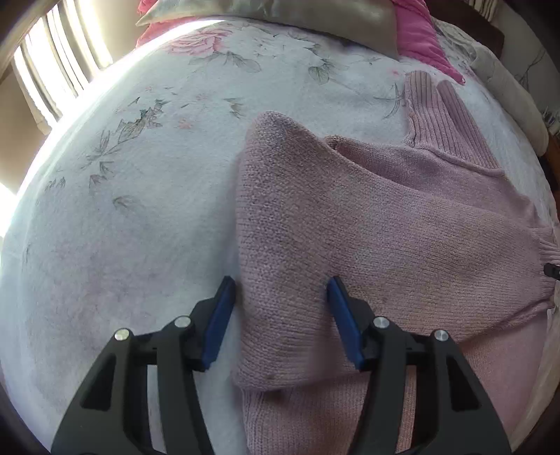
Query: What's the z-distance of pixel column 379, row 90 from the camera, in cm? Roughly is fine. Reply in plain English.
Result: Relative to the camera, pixel column 379, row 90 sits at a depth of 21 cm.
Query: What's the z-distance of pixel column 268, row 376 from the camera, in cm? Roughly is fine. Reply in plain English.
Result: Relative to the camera, pixel column 268, row 376 sits at a depth of 8 cm.
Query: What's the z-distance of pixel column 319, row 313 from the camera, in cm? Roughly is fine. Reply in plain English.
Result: Relative to the camera, pixel column 319, row 313 sits at a depth of 10 cm.
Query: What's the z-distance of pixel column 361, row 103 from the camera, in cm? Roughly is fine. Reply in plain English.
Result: Relative to the camera, pixel column 361, row 103 sits at a depth of 20 cm.
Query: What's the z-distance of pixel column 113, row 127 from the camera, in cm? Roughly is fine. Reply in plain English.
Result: Relative to the camera, pixel column 113, row 127 sits at a depth of 12 cm.
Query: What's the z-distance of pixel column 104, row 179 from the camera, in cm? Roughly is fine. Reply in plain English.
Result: Relative to the camera, pixel column 104, row 179 sits at a depth of 11 cm.
